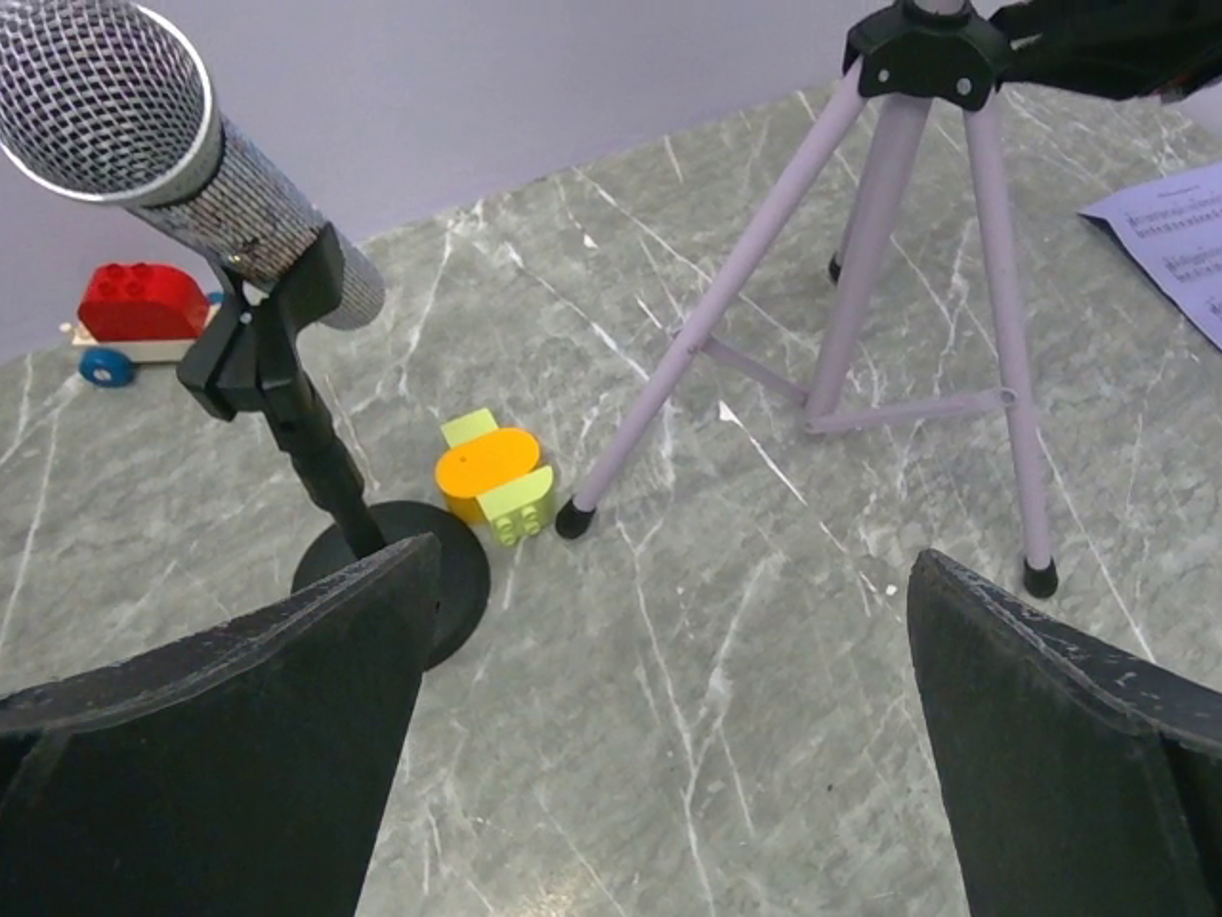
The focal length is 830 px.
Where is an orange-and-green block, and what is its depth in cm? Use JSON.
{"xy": [495, 486], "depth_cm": 48.7}
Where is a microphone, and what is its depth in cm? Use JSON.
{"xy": [90, 81], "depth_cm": 19.4}
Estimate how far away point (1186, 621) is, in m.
0.50
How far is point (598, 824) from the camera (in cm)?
41.8
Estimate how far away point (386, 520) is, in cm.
48.8
